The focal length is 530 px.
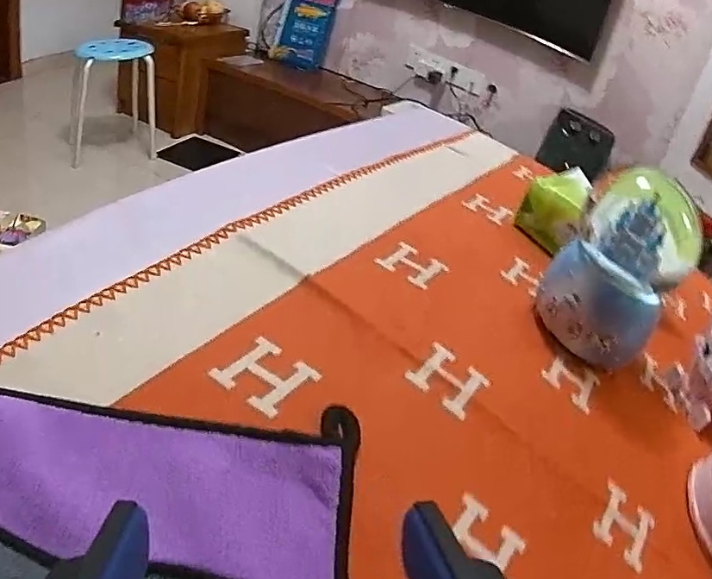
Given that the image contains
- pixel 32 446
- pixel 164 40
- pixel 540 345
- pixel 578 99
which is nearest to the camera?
pixel 32 446

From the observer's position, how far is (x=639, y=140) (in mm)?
1666

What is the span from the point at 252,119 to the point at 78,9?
1.90m

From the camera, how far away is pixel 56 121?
2.17 m

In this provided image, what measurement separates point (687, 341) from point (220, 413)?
1.563 feet

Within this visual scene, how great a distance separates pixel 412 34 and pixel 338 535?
2.13 metres

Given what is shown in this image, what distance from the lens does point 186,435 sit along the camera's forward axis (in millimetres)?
238

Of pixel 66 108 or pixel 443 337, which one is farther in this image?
pixel 66 108

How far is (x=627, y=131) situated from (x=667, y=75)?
277 millimetres

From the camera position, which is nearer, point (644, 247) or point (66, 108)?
point (644, 247)

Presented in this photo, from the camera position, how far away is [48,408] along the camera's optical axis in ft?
0.74

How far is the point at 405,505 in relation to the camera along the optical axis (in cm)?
24.9

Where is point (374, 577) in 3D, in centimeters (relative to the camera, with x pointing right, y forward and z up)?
(1.2, 21.4, -12.9)

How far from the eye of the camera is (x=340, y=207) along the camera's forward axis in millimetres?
464

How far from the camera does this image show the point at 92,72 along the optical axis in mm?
2745

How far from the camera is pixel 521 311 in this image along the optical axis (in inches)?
16.35

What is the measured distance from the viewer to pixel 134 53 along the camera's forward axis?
172.3cm

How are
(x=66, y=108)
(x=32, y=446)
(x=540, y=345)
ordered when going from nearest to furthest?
(x=32, y=446) < (x=540, y=345) < (x=66, y=108)

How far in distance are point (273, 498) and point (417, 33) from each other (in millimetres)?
2116

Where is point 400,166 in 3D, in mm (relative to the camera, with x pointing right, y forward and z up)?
(51, 573, 135)

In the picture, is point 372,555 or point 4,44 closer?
point 372,555

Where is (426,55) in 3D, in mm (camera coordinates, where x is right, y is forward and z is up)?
(310, 2000, 956)

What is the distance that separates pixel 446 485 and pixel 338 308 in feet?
0.46
